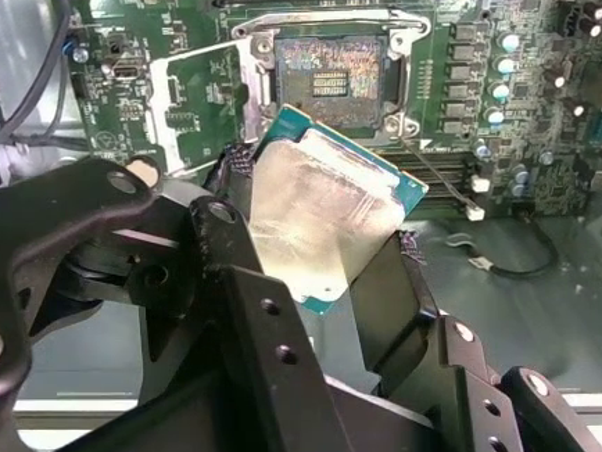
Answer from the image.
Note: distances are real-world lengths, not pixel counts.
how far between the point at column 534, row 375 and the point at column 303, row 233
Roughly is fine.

about 6 cm

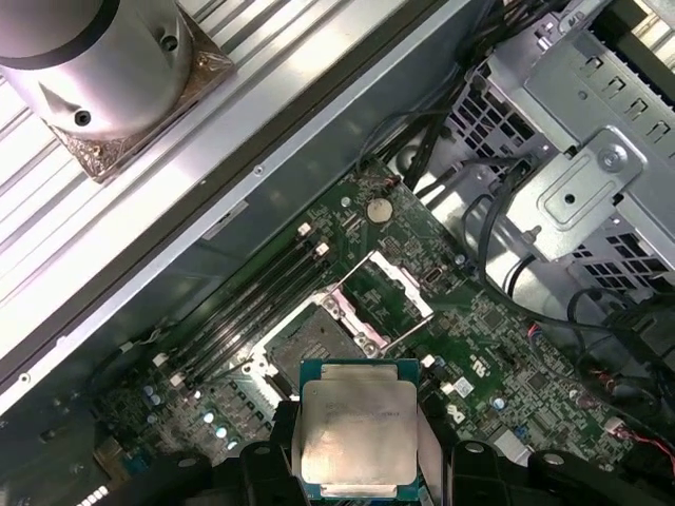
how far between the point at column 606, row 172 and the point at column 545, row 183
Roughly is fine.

about 4 cm

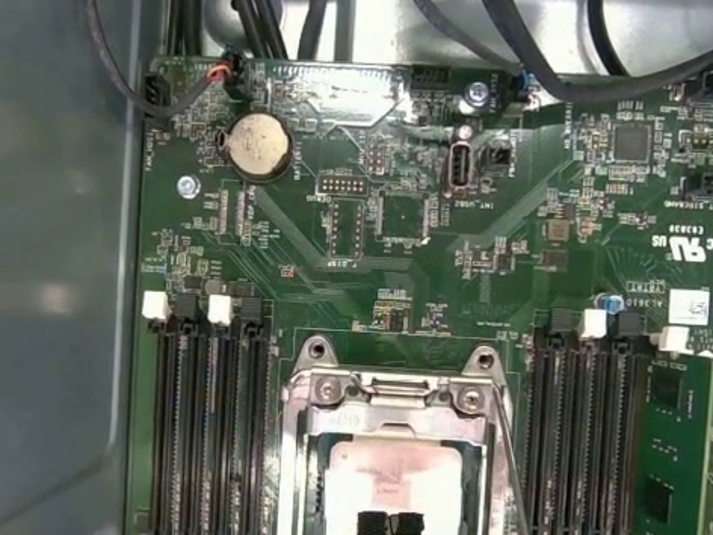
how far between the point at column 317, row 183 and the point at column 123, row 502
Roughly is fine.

about 13 cm

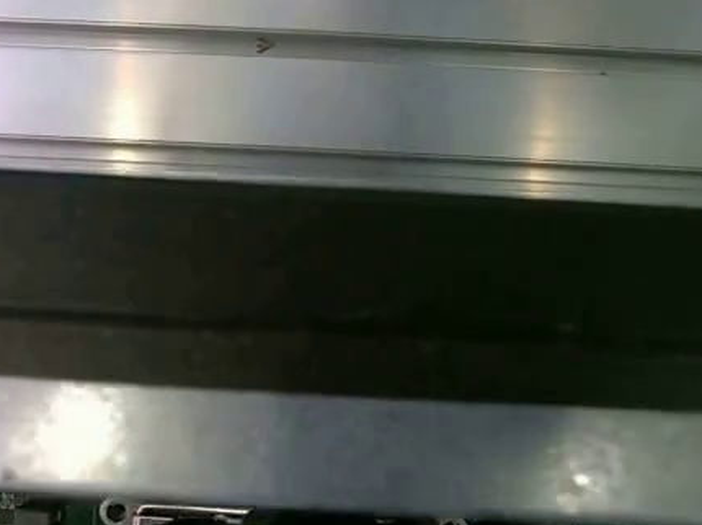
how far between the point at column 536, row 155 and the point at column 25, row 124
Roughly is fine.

about 17 cm

